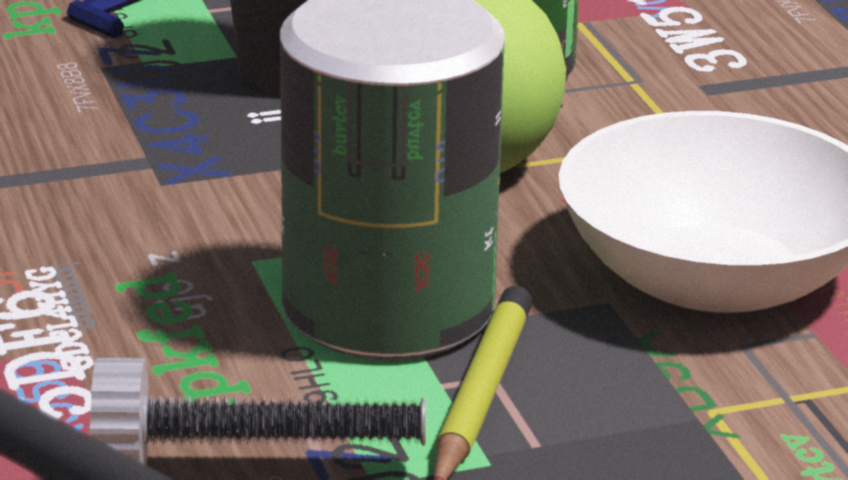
The 3D distance between the spot at x=244, y=251 and the spot at x=334, y=241 comes to 9 cm.
From the viewpoint of this photo, the bolt near x=145, y=420 is 81 cm away.
In this photo, of the spot at x=583, y=27 and the marker near x=481, y=380, the more distant one is the spot at x=583, y=27.
In this photo, of the spot at x=507, y=179 and the can near x=390, y=173, the one closer to the camera is the can near x=390, y=173.
In the comparison between the bowl near x=712, y=207 and the spot at x=368, y=143, the closer to the camera is the spot at x=368, y=143.
From the viewpoint of this photo, the spot at x=244, y=251 is 95 cm away.
